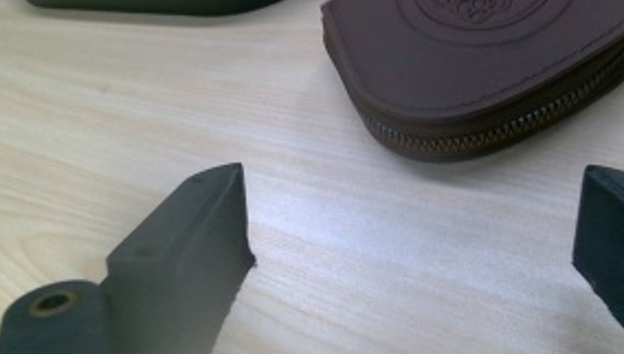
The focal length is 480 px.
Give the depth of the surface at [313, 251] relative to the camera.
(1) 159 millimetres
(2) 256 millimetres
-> 1
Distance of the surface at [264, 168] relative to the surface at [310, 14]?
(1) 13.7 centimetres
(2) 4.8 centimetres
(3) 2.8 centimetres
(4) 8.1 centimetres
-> 4
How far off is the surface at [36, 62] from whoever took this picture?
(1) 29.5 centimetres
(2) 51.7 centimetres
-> 1
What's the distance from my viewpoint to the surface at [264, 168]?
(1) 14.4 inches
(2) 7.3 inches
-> 2
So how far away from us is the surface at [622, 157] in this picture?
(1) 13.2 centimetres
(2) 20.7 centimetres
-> 1
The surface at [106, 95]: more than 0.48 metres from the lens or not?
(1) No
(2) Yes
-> 1
